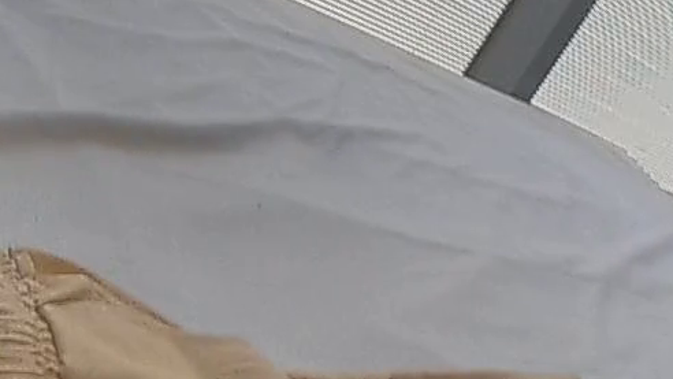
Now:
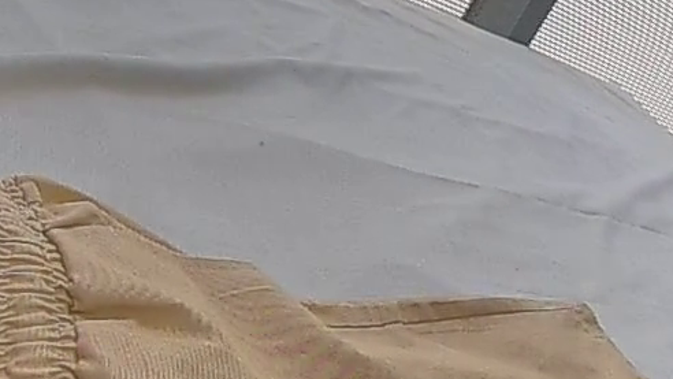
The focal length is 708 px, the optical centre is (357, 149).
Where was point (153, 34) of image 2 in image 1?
[155, 86]
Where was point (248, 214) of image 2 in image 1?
[242, 279]
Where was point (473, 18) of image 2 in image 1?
[476, 72]
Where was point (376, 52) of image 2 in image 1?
[378, 107]
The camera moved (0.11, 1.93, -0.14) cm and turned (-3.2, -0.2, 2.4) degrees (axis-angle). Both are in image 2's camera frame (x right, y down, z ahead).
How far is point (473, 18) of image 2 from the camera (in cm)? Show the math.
Same point in image 1: (476, 72)
Lens distortion: small
With the camera's turn undone = (476, 72) rotated by (3.2, 0.2, -2.4) degrees = (475, 27)
Disparity in y = 27 - 18 = 9 px, too small to triangulate
Depth by eye ≈ 159.0 cm
